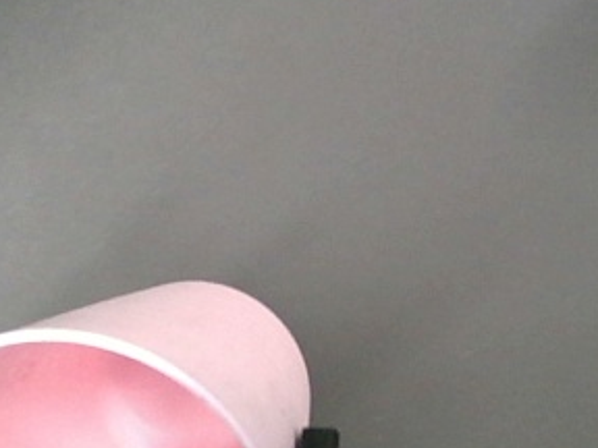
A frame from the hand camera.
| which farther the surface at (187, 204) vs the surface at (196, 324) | the surface at (187, 204) |
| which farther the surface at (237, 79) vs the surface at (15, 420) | the surface at (237, 79) |
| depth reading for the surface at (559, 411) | 55 cm |
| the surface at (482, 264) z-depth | 52 cm |
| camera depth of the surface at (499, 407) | 55 cm |
